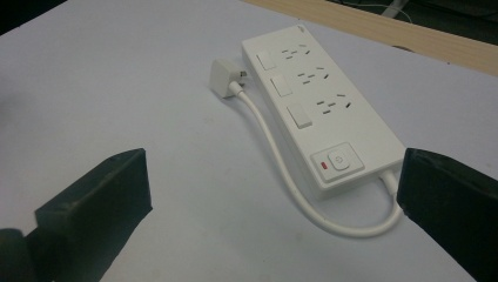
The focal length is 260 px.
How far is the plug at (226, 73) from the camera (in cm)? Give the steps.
True size ≈ 4.0 cm
Edges: (215, 92), (233, 63)
Size in pixels = sqrt((233 - 215)^2 + (92 - 63)^2) = 34 px
Distance from the camera = focal length * true size / size in pixels = 260 * 4.0 / 34 = 30.6 cm
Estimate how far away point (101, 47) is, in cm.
38.2
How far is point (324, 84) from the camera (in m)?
0.269
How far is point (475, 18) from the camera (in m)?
1.351
